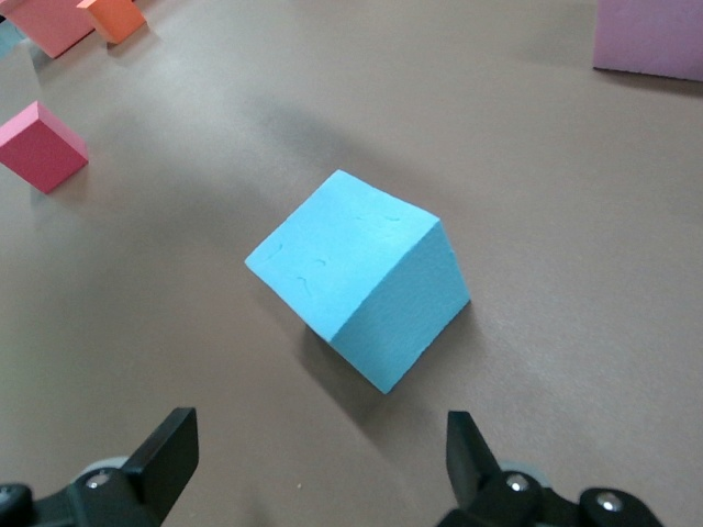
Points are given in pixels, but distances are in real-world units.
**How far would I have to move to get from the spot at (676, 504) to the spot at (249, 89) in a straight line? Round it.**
42 cm

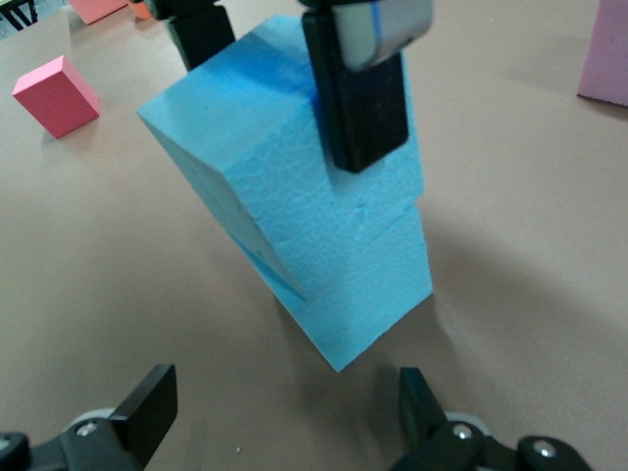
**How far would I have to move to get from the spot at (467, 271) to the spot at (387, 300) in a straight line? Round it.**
5 cm

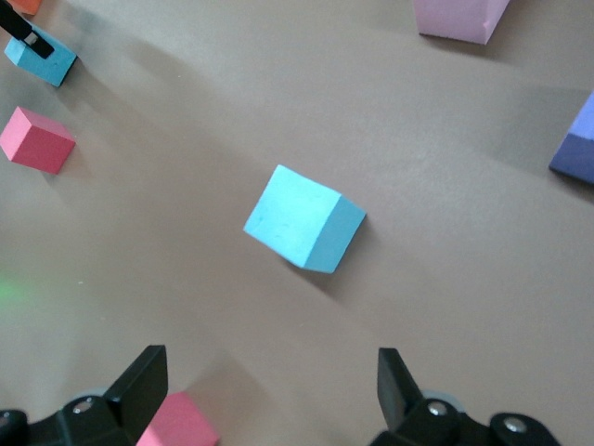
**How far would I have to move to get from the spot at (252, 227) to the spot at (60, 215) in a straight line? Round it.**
38 cm

